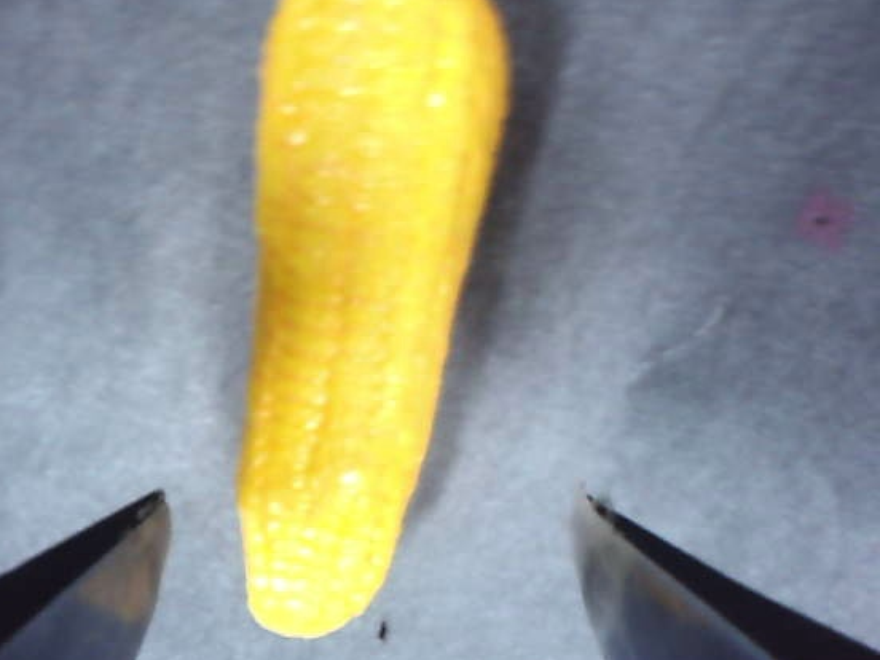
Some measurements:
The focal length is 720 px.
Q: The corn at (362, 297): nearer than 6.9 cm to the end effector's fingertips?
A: Yes.
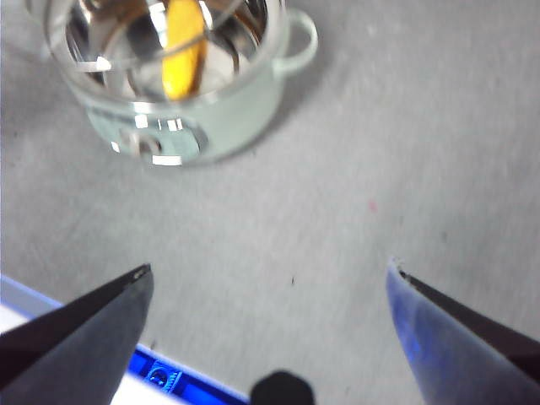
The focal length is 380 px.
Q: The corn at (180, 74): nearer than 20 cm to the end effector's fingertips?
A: No.
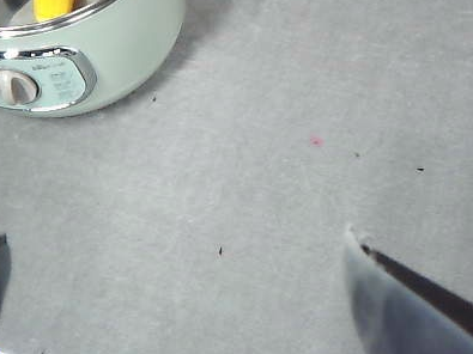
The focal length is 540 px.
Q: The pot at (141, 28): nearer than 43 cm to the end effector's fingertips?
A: Yes.
